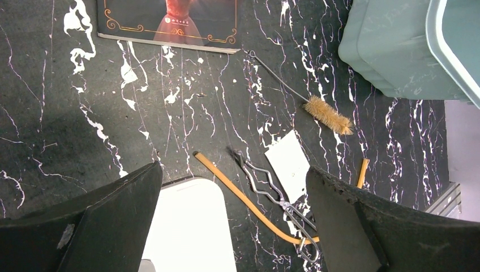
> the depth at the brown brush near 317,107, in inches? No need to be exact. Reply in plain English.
Around 14 inches.
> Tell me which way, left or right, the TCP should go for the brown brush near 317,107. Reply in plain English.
I'd say right.
